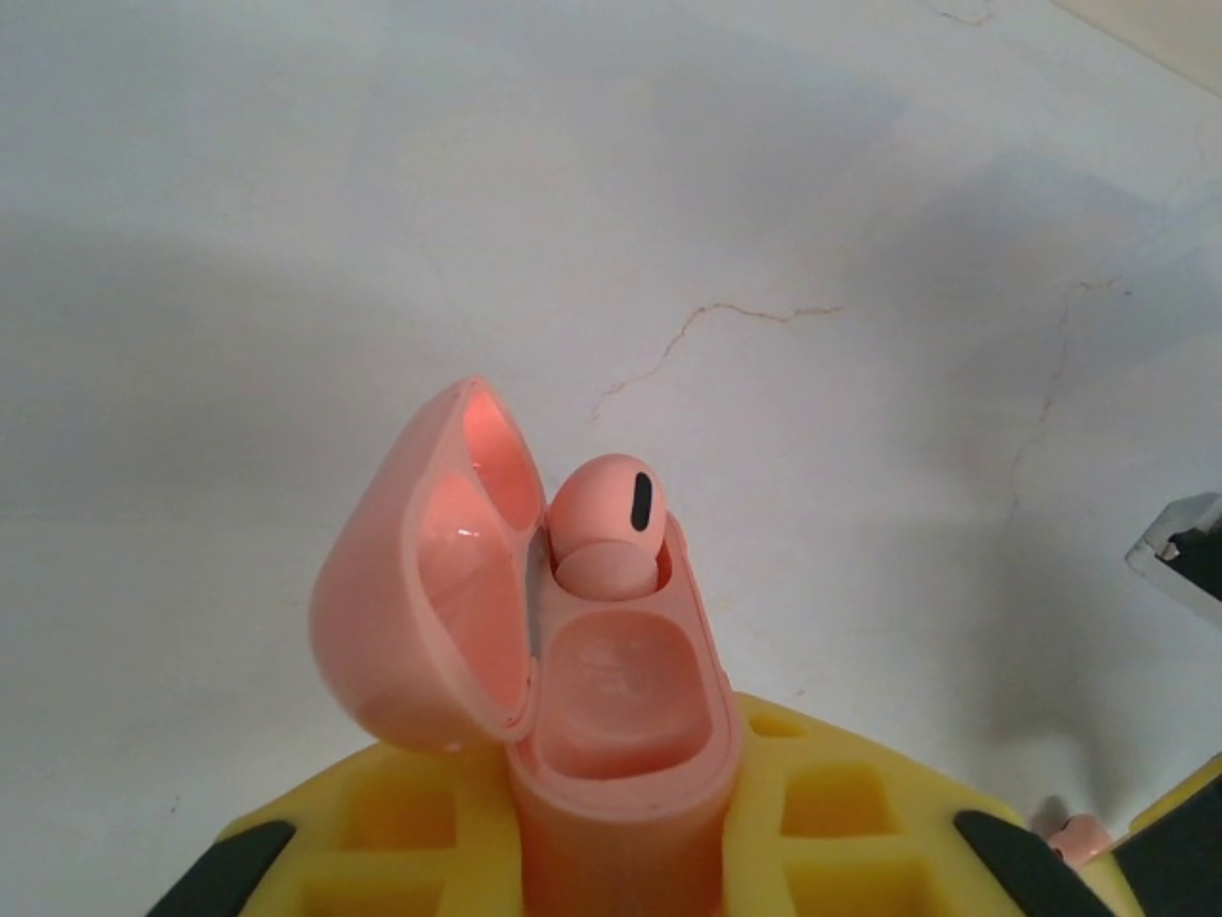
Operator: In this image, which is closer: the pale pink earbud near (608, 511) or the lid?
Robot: the lid
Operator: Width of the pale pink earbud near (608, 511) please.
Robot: ~1.4 centimeters
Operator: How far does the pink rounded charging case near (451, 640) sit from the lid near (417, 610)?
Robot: ~0.4 centimeters
